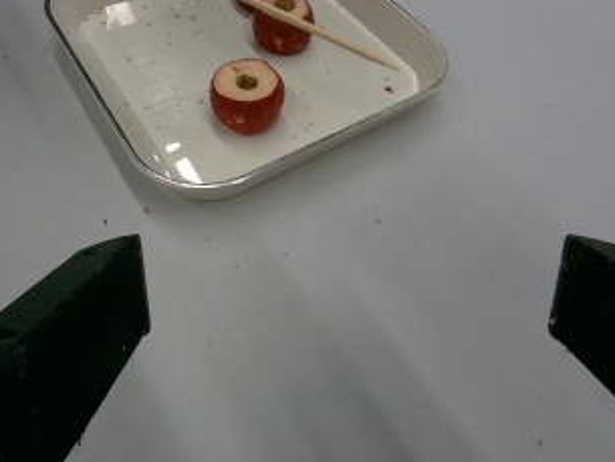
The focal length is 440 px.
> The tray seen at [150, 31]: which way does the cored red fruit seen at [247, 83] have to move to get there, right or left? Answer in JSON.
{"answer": "left"}
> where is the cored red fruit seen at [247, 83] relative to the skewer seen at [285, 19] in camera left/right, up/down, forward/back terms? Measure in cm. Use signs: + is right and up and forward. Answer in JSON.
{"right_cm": -1.5, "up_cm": -3.5, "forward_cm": -1.5}
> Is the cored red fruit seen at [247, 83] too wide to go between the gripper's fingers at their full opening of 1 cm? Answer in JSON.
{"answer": true}
